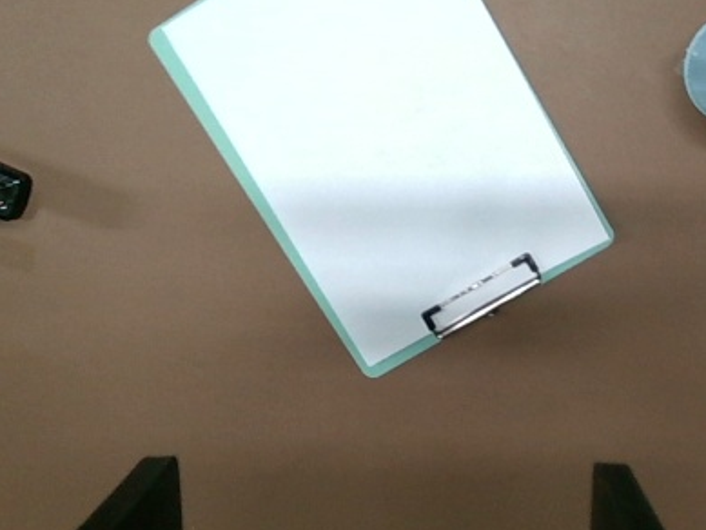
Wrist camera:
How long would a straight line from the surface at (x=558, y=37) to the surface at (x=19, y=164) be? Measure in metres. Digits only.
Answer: 0.415
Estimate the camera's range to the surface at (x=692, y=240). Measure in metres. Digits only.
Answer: 0.502
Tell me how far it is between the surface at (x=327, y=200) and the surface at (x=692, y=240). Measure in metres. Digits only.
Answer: 0.277
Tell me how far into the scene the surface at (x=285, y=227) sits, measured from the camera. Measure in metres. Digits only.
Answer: 0.542
